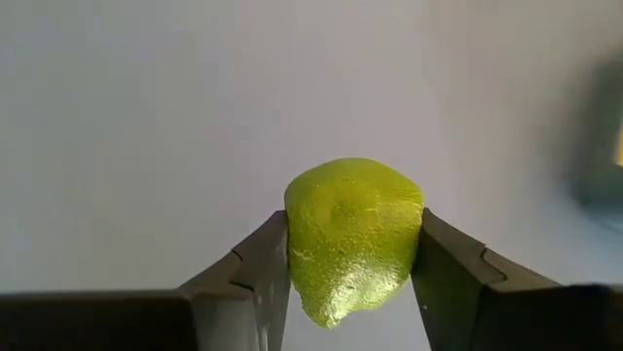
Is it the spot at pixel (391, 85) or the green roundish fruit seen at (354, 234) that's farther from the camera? I think the spot at pixel (391, 85).
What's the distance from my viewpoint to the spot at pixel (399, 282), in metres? It's roughly 0.094 m from the lens.
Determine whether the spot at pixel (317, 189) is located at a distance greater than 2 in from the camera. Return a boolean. true
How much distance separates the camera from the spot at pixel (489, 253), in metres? I'd say 0.074 m.
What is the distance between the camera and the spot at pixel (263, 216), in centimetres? About 28.4 cm from the camera.
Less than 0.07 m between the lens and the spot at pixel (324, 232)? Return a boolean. false
